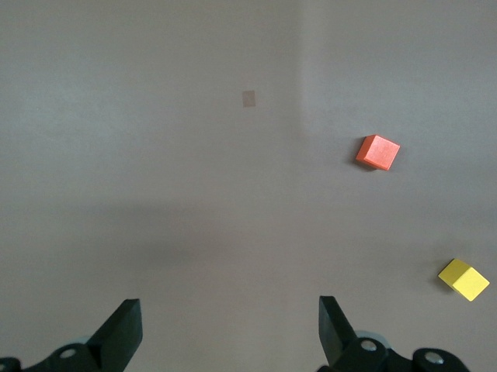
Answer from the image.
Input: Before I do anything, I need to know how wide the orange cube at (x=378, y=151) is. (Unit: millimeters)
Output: 61 mm
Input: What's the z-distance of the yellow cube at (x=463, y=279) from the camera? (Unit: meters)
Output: 0.553 m
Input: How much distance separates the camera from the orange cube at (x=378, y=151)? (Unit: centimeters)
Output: 52.9 cm
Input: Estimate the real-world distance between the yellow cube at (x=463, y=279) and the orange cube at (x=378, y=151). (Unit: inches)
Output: 11.4 in
